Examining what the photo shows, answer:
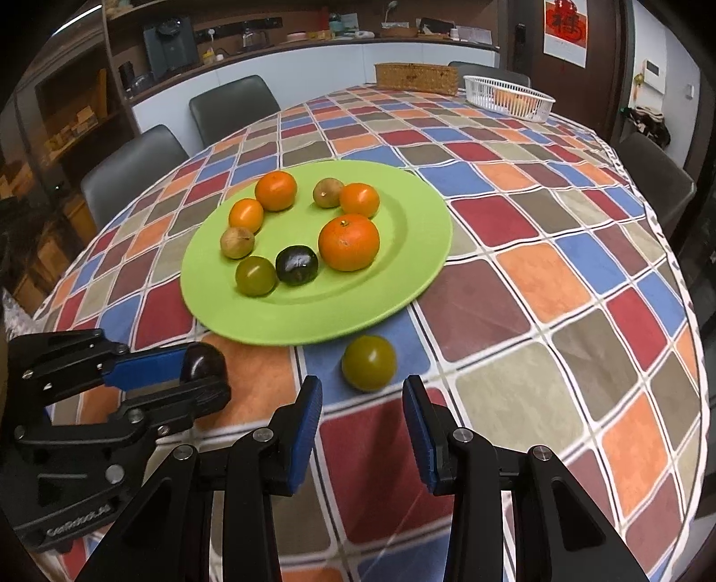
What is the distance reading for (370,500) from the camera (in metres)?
0.108

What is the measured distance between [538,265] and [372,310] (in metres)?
0.143

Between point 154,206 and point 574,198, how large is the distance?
605 mm

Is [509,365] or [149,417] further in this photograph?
[509,365]

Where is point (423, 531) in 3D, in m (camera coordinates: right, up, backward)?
(0.029, -0.104, -0.096)

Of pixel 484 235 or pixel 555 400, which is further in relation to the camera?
pixel 484 235

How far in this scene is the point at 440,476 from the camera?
2.55 inches

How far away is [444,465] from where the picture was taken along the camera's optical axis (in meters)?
0.068

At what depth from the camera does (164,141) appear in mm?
598

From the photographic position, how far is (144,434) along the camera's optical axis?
0.233 feet

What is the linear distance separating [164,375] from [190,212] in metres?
0.256

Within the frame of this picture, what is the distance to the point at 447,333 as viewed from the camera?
15.8 centimetres

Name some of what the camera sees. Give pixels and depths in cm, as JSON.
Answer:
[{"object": "wicker box", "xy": [416, 77], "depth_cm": 60.3}, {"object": "loose green fruit", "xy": [369, 363], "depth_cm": 12.9}, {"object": "dark plum", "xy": [202, 361], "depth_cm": 11.2}, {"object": "white basket", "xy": [483, 92], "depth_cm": 48.3}, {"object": "plate", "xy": [416, 251], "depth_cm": 17.9}]

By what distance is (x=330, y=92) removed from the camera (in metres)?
1.257

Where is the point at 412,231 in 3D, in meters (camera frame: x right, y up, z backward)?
(0.037, 0.056, -0.195)

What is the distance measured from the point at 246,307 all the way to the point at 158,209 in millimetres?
324

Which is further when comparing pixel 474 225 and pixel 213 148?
pixel 213 148

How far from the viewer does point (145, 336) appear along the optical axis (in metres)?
0.175
